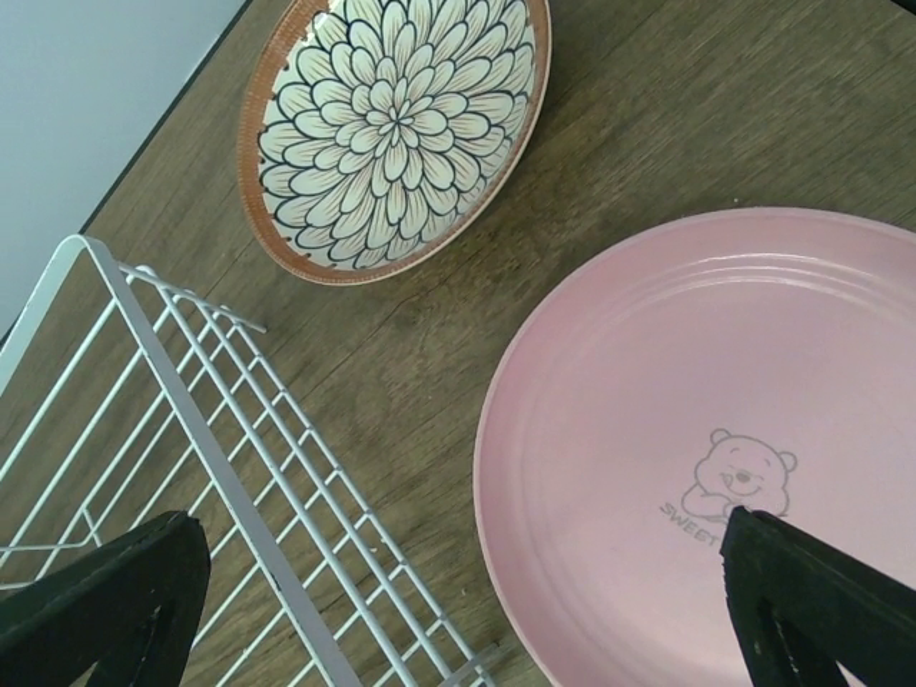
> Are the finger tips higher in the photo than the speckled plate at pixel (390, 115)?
no
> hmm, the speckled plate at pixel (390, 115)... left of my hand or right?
left
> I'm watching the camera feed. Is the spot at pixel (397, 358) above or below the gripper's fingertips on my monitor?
above
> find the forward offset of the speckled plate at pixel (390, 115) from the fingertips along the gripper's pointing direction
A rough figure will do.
28cm
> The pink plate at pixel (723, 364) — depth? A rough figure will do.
21cm
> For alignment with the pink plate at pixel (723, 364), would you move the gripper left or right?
right
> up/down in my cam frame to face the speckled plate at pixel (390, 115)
up
